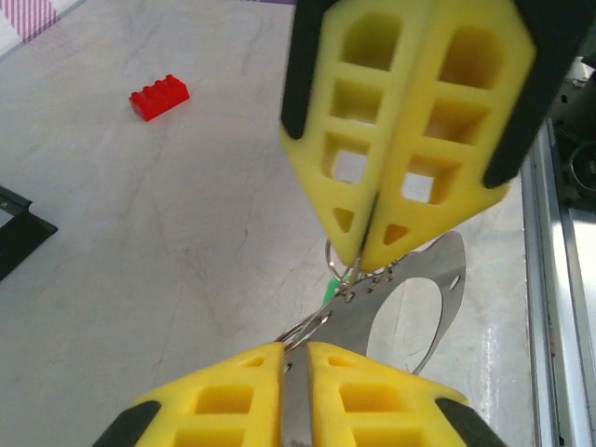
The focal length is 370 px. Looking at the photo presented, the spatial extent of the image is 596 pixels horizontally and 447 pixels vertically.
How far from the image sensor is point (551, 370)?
25.3cm

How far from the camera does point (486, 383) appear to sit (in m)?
0.248

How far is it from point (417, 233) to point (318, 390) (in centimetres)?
4.0

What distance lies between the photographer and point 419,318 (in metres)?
0.277

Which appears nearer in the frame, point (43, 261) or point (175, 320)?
point (175, 320)

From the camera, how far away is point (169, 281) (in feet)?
1.004

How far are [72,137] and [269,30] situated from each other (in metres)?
0.320

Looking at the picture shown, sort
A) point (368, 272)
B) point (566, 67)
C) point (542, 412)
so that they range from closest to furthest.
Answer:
point (566, 67) < point (368, 272) < point (542, 412)

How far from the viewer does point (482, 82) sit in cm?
7.3

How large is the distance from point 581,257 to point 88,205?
0.448 m

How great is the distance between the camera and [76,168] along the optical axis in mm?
394

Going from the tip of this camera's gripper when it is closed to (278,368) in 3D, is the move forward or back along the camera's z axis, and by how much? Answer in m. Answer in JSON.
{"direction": "back", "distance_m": 0.017}

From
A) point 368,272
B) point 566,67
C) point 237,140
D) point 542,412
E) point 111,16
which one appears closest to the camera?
point 566,67

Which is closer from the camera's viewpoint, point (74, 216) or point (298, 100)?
point (298, 100)

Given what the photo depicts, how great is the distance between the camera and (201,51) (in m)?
0.524

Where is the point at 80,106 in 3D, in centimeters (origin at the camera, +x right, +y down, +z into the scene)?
(-26.9, -15.0, 45.9)

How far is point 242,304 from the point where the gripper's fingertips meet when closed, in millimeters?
205

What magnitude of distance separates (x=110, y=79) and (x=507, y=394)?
559 millimetres

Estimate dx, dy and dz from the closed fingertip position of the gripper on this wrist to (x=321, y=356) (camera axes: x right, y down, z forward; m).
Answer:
(0.006, -0.006, -0.012)

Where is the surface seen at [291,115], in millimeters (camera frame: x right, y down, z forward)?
(0, -24, 79)

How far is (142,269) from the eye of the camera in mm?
314

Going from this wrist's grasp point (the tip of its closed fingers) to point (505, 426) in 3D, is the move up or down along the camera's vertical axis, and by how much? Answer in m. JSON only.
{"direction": "down", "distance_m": 0.094}

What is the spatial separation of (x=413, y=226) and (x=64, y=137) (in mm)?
464

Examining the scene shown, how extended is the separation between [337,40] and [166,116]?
1.348 ft

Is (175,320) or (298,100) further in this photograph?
(175,320)

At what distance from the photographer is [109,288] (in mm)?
305

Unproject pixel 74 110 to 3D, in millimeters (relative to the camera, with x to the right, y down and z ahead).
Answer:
(-275, -144, 455)
